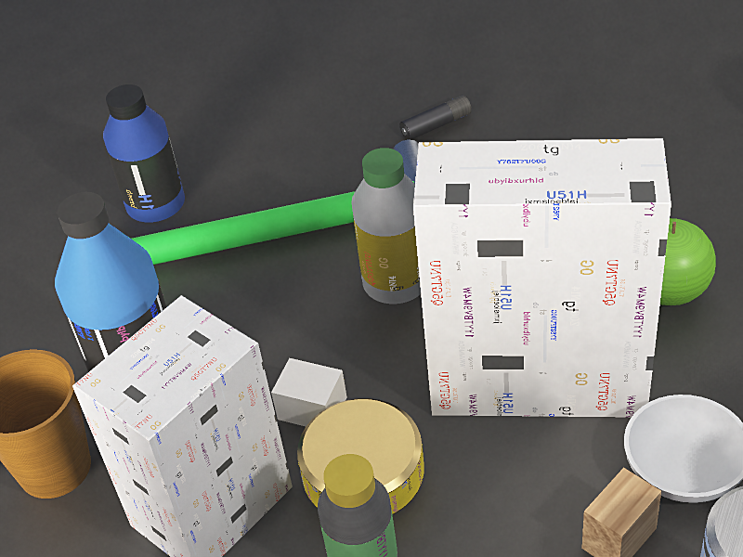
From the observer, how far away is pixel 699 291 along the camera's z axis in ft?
3.026

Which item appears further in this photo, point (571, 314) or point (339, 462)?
point (571, 314)

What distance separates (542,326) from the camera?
0.819 metres

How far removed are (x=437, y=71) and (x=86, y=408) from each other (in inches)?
21.98

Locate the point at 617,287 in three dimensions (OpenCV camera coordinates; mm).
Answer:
(155, 6, 786)

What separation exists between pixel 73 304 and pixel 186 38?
0.512m

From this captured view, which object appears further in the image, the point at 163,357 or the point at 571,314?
the point at 571,314

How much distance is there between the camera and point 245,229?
1020 millimetres

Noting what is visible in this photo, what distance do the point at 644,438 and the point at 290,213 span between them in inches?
13.62

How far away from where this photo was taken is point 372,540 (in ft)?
2.493

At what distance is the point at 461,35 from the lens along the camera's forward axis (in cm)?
121.6

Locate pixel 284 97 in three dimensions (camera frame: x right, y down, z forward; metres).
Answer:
(-0.082, -0.170, 1.173)

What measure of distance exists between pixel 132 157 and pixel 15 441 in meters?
0.292

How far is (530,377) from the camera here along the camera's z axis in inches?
33.77

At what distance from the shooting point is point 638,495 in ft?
2.578

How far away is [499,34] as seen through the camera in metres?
1.211

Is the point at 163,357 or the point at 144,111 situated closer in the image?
the point at 163,357
